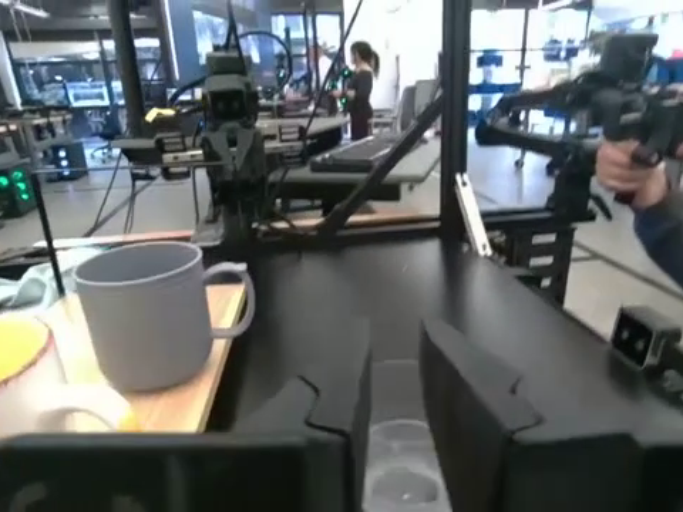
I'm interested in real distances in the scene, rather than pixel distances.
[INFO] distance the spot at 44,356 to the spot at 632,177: 753 mm
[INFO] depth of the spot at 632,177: 674 mm
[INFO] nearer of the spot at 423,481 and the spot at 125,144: the spot at 423,481
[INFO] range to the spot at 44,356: 201 mm
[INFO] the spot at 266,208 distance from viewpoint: 870 mm
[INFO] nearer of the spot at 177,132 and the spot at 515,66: the spot at 177,132
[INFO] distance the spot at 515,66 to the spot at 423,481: 4472 mm
